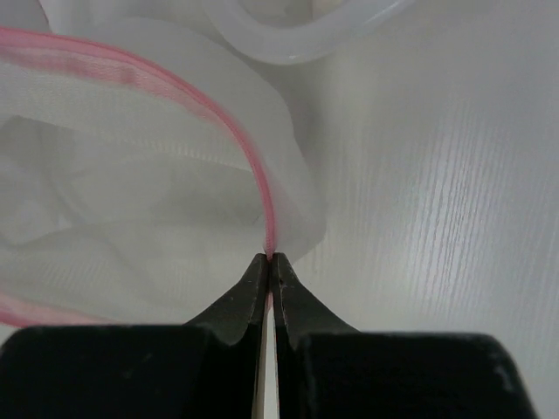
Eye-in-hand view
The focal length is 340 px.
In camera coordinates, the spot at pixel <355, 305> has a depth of 10.1 inches.
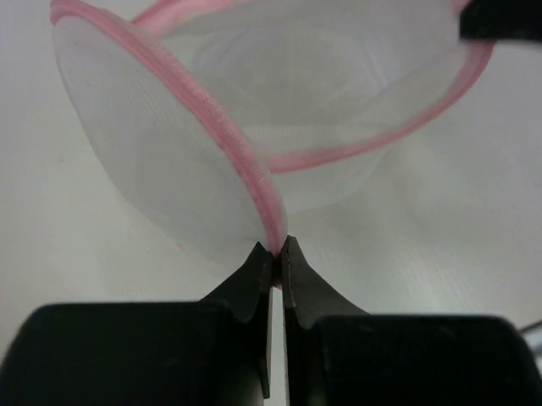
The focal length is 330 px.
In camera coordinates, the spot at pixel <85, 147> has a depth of 11.6 inches.
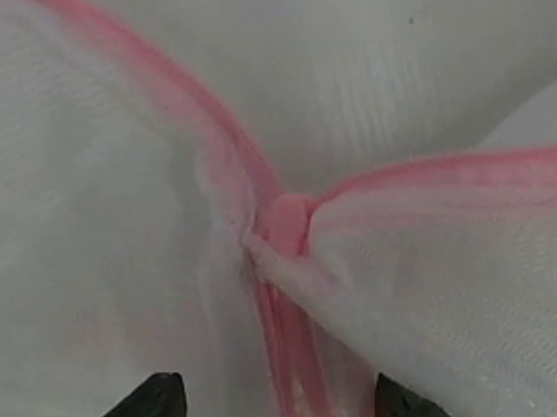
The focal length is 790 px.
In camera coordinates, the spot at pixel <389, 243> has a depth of 5.2 inches.
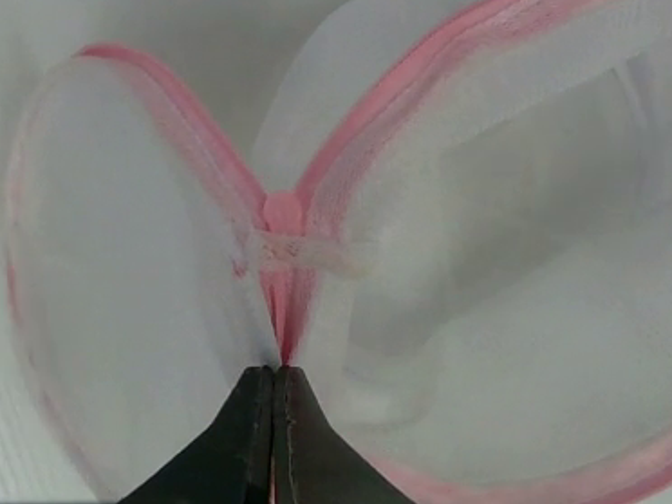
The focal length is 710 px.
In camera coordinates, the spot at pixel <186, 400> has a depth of 10.6 inches.
